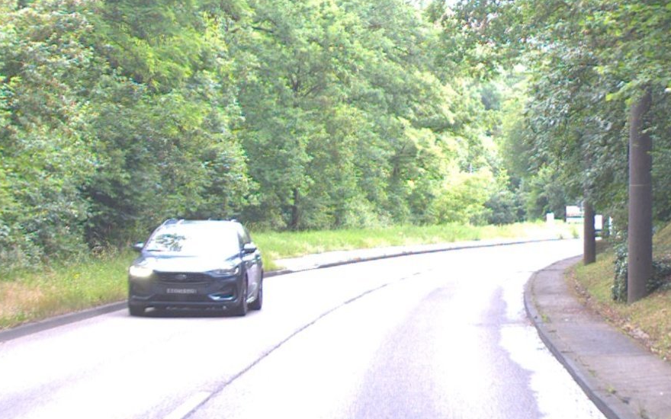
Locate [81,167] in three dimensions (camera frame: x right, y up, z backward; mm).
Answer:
(-4280, 702, -44159)

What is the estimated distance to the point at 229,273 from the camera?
40.6 meters

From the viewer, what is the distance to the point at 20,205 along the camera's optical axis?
1366 inches

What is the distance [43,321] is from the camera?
3363 cm

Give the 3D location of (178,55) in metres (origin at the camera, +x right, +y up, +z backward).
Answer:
(-3.49, 3.40, -58.12)

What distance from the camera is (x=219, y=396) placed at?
2182 cm

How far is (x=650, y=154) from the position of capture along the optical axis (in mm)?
40630

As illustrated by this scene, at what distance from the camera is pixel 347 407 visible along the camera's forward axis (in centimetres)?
2082

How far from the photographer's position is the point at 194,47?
58.8 meters

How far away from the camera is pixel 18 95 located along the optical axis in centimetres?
3436

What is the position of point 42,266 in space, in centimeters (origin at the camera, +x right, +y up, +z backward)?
(-441, -84, -3933)

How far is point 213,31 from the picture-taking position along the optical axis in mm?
59458
